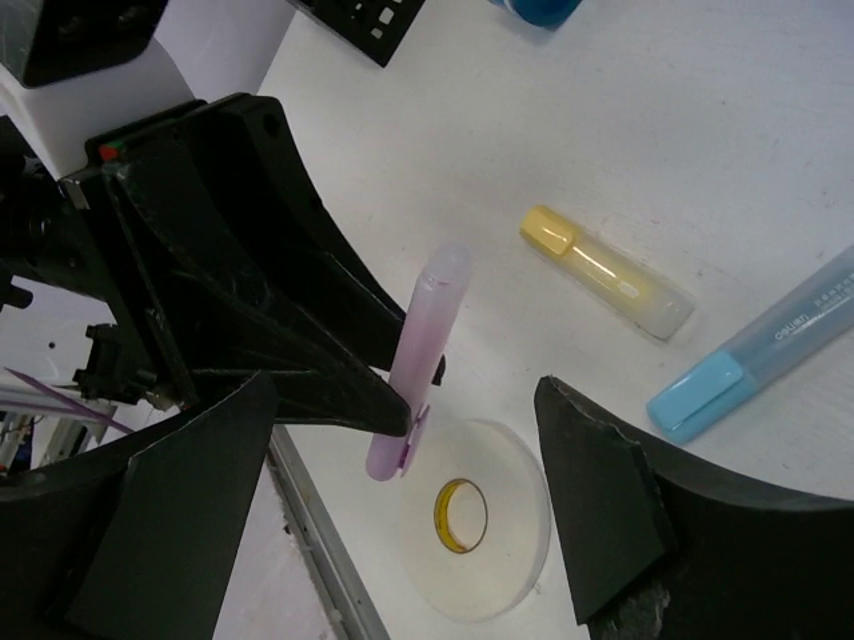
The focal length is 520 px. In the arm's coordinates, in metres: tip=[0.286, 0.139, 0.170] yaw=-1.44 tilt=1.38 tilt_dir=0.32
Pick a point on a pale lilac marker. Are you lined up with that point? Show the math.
Pale lilac marker: at (446, 276)
Spot straight below the gripper: (635, 456)
Offset right in the picture ~ 0.011 m (measured in the arm's xy plane; from this camera angle, the point appears left of the landing spot)
Offset up in the picture ~ 0.034 m
Picture right, in the arm's axes = (cos(yaw), sin(yaw)) = (cos(-1.44), sin(-1.44)) = (0.130, -0.991)
Picture up, in the arm's axes = (-sin(yaw), cos(yaw)) = (0.991, 0.130)
Move = offset right * picture right + offset up * picture up = 0.011 * (0.130, -0.991) + 0.034 * (0.991, 0.130) = (0.035, -0.006) m
Goal = tip + move = (0.286, 0.139) + (0.035, -0.006) = (0.321, 0.133) m
Distance to move = sqrt(0.035**2 + (-0.006)**2) = 0.036 m
Lined up (within 0.02 m)? 0.036 >= 0.02, so no
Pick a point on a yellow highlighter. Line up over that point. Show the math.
Yellow highlighter: at (623, 283)
Spot straight below the gripper: (635, 456)
Offset right in the picture ~ 0.014 m (measured in the arm's xy plane; from this camera angle, the point appears left of the landing spot)
Offset up in the picture ~ 0.083 m
Picture right, in the arm's axes = (cos(yaw), sin(yaw)) = (cos(-1.44), sin(-1.44)) = (0.130, -0.991)
Picture up, in the arm's axes = (-sin(yaw), cos(yaw)) = (0.991, 0.130)
Move = offset right * picture right + offset up * picture up = 0.014 * (0.130, -0.991) + 0.083 * (0.991, 0.130) = (0.084, -0.003) m
Goal = tip + move = (0.286, 0.139) + (0.084, -0.003) = (0.370, 0.136) m
Distance to move = sqrt(0.084**2 + (-0.003)**2) = 0.084 m
Lined up before moving (within 0.02 m)? 0.084 >= 0.02, so no
